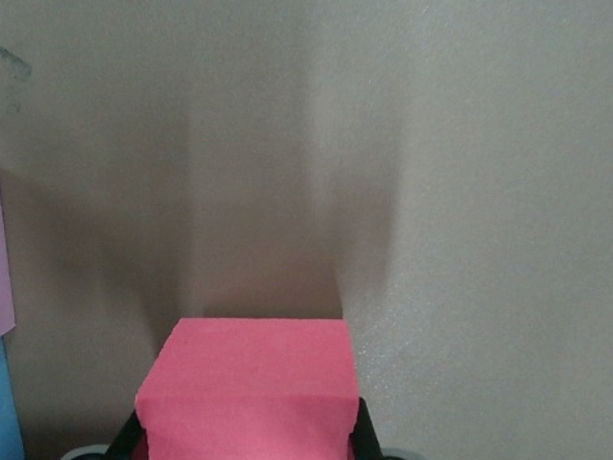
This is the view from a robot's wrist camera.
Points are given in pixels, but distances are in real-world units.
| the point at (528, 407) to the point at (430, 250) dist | 7.6 centimetres. |
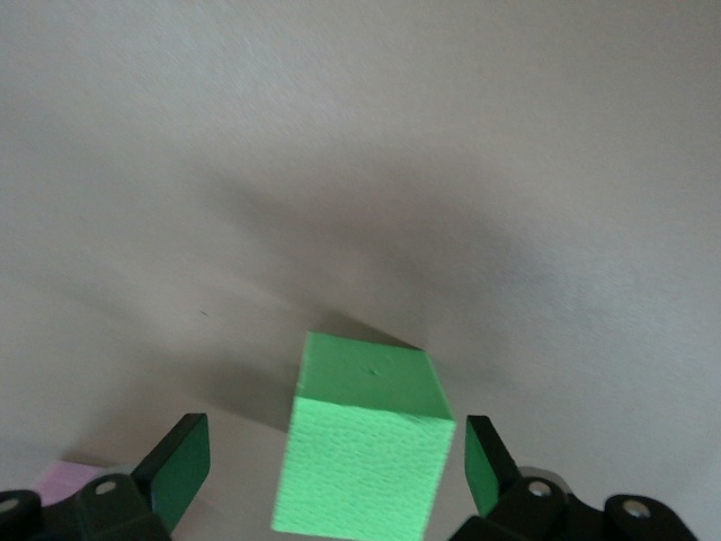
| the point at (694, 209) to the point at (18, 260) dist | 32.3 centimetres. |
